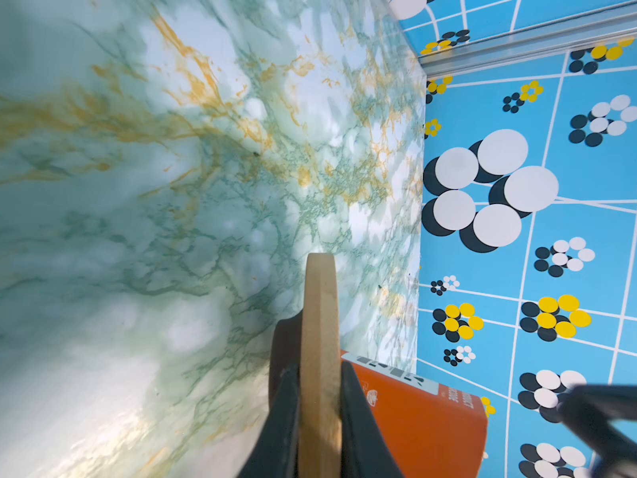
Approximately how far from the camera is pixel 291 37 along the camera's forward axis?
0.16 metres

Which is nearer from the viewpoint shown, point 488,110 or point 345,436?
point 345,436

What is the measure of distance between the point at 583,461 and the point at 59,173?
2.684 feet

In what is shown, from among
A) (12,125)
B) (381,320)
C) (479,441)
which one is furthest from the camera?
(381,320)

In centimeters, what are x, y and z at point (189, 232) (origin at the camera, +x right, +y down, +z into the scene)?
(-5.5, -0.3, 11.5)

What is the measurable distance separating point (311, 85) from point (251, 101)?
0.204 feet

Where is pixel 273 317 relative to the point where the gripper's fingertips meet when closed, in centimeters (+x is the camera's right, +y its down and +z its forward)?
(-2.7, 0.0, 7.2)

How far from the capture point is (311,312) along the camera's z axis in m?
0.09

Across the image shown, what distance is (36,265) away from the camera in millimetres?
77

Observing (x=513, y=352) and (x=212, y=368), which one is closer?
(x=212, y=368)

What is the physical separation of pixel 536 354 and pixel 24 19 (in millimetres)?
720

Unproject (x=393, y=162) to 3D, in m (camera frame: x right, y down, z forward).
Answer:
(0.099, -0.095, 0.348)

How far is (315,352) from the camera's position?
0.09 metres

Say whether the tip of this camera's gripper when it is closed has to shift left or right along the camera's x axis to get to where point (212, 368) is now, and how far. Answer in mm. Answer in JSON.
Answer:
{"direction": "left", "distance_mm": 50}

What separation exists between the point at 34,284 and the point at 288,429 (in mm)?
80

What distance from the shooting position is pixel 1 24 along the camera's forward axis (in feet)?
0.21

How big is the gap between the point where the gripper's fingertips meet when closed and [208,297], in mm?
61

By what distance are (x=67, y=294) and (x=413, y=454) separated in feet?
0.67

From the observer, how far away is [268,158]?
151 millimetres

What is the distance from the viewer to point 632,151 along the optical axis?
1.328 ft

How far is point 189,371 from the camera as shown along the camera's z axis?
4.80 inches

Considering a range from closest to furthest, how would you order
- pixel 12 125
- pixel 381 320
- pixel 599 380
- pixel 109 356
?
pixel 12 125 → pixel 109 356 → pixel 381 320 → pixel 599 380

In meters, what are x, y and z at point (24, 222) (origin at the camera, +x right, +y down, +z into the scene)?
(-0.081, -0.004, 0.073)

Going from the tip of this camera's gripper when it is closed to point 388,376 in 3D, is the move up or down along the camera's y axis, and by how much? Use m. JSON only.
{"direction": "down", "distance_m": 0.050}

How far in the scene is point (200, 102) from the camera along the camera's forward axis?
0.367 ft

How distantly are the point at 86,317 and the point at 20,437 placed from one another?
31 mm

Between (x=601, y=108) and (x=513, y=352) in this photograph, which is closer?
(x=601, y=108)
